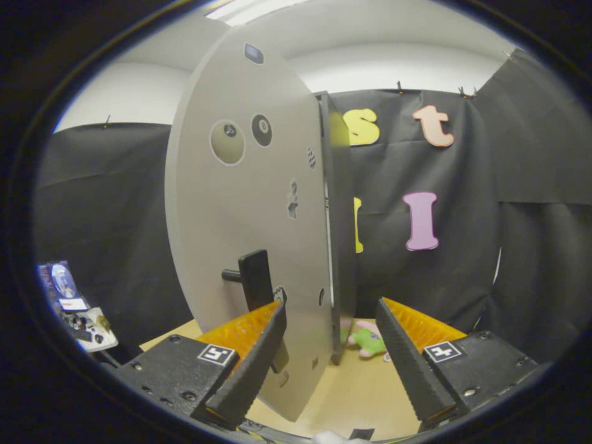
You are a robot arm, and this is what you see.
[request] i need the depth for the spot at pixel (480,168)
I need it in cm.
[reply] About 54.7 centimetres from the camera.
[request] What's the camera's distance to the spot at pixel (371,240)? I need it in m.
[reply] It's roughly 0.819 metres from the lens.
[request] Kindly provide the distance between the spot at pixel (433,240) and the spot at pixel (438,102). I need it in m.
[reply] Approximately 0.784 metres.
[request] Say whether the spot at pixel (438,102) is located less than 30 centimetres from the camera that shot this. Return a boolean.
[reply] false
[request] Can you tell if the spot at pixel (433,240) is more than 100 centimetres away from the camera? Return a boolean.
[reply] false
